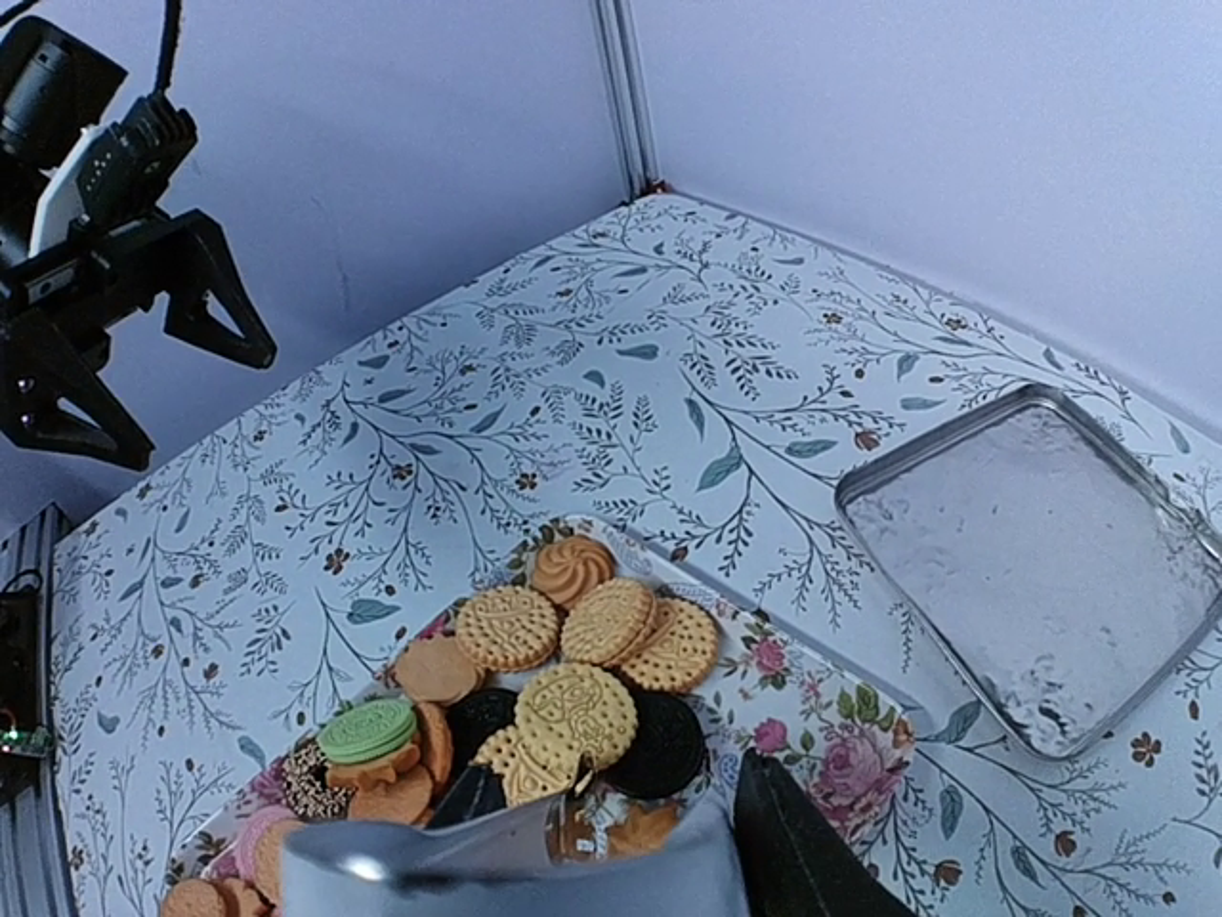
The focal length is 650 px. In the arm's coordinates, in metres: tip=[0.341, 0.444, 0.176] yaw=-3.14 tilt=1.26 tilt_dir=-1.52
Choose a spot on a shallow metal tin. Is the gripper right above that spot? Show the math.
Shallow metal tin: pixel (944, 438)
Spot straight below the gripper: (699, 906)
Gap right in the image ~ 0.167 m
Gap up in the image ~ 0.225 m
Image right, in the arm's axes = (cos(yaw), sin(yaw)) = (cos(-3.14), sin(-3.14)) = (-1.000, -0.002)
Image up, in the arm's axes = (-sin(yaw), cos(yaw)) = (0.002, -1.000)
Move = gap right * image right + gap up * image up = 0.167 * (-1.000, -0.002) + 0.225 * (0.002, -1.000) = (-0.167, -0.225) m
Target = tip + move = (0.341, 0.444) + (-0.167, -0.225) = (0.174, 0.219) m
Length of the move = sqrt((-0.167)**2 + (-0.225)**2) = 0.280 m
Lined up (within 0.02 m)? 0.280 >= 0.02, so no
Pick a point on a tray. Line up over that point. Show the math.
Tray: pixel (1045, 558)
Spot straight below the gripper: (699, 906)
Gap right in the image ~ 0.192 m
Gap up in the image ~ 0.132 m
Image right, in the arm's axes = (cos(yaw), sin(yaw)) = (cos(-3.14), sin(-3.14)) = (-1.000, -0.002)
Image up, in the arm's axes = (-sin(yaw), cos(yaw)) = (0.002, -1.000)
Move = gap right * image right + gap up * image up = 0.192 * (-1.000, -0.002) + 0.132 * (0.002, -1.000) = (-0.192, -0.132) m
Target = tip + move = (0.341, 0.444) + (-0.192, -0.132) = (0.149, 0.312) m
Length of the move = sqrt((-0.192)**2 + (-0.132)**2) = 0.233 m
Lined up before the move (within 0.02 m)? 0.233 >= 0.02, so no
